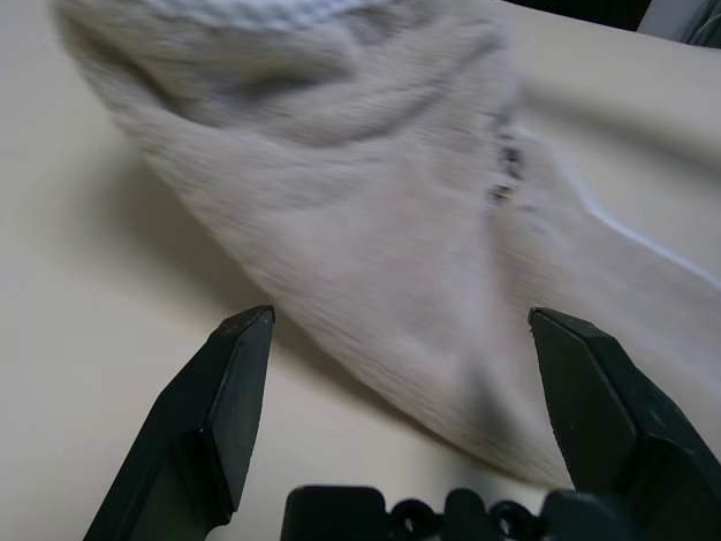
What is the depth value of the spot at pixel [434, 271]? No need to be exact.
Approximately 182 mm.
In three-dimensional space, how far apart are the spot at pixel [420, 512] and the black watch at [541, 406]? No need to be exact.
I can't spot any black watch.
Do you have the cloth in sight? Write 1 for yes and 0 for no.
1
